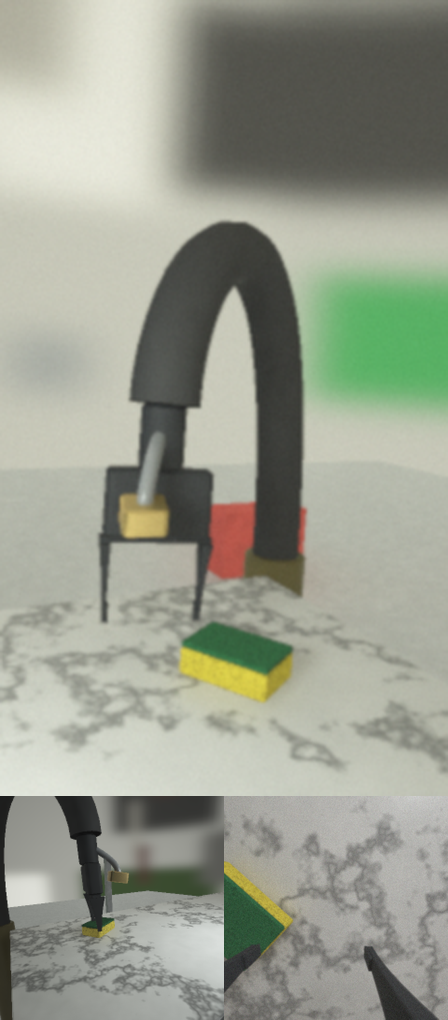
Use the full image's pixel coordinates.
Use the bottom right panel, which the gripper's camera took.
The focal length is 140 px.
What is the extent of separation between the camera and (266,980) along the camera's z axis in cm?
16.3

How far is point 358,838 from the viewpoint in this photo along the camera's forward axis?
0.137 metres

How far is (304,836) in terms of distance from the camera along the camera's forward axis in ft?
0.450

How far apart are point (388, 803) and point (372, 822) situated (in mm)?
22

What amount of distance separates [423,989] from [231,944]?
21.4 centimetres

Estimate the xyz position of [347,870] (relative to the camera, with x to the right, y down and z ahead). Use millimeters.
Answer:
(12, -39, 142)

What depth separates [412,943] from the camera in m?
0.155

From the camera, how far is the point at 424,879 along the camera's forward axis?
14.3 centimetres

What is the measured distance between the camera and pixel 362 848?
0.139 m

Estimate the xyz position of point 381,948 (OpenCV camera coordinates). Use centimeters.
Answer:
(5.2, 4.5, 15.6)

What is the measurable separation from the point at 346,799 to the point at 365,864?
6.4 cm

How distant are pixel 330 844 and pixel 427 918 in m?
0.131

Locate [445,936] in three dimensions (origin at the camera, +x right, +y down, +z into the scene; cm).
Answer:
(12.3, 3.1, 15.3)

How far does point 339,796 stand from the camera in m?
0.131

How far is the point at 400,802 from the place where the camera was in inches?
5.19

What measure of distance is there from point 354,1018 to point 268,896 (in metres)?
0.181

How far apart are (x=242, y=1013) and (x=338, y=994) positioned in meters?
0.123

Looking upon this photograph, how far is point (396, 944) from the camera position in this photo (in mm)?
155
